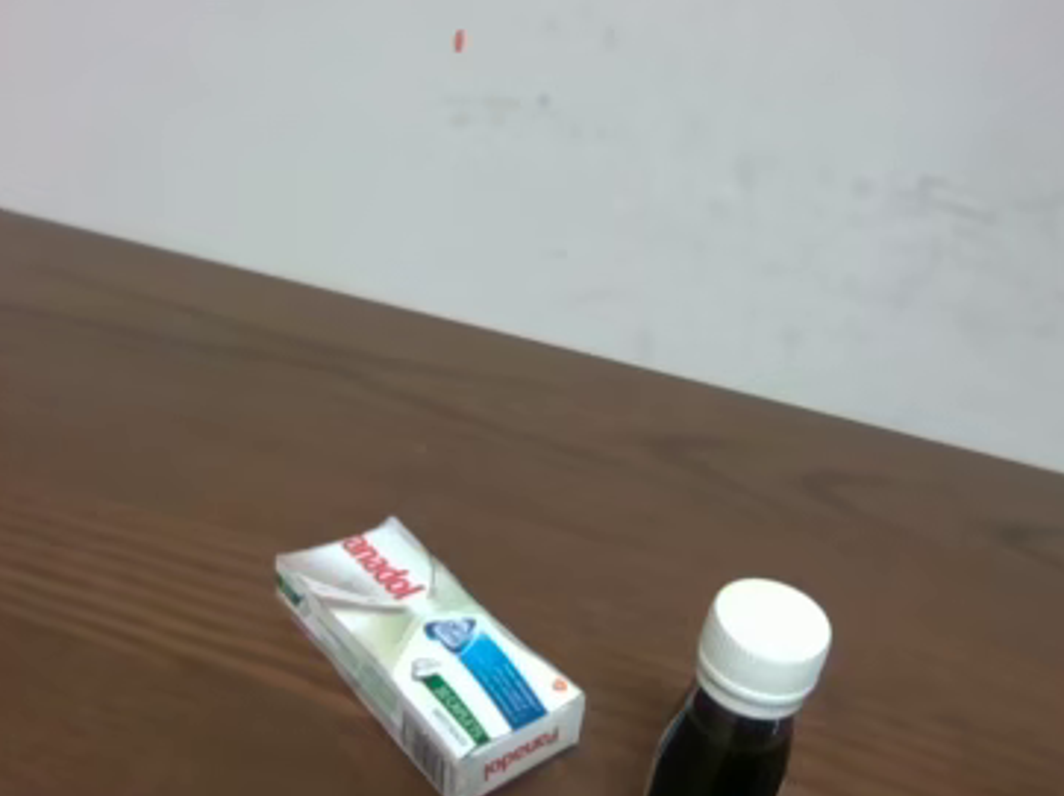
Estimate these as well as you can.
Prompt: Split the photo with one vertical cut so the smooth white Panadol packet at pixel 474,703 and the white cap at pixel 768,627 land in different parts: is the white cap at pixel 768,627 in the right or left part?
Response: Right.

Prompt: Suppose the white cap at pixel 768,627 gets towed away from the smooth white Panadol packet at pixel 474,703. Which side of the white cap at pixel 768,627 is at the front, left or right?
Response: Right.

